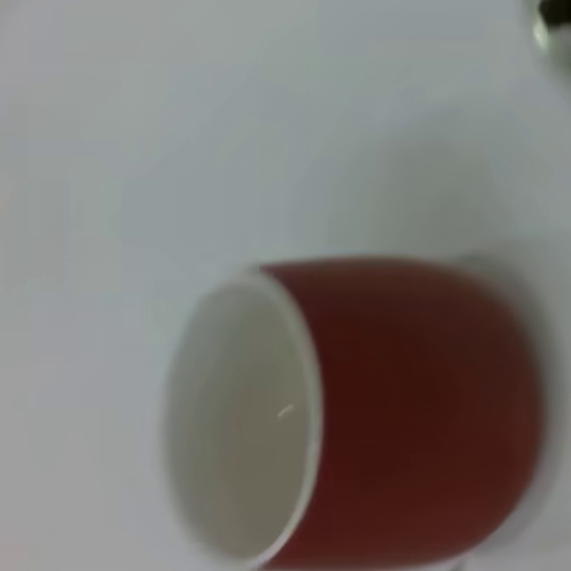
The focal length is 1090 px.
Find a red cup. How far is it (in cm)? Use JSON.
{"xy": [357, 409], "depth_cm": 27.5}
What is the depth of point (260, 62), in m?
0.451
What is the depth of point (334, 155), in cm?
41.0
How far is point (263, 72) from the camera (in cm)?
44.8
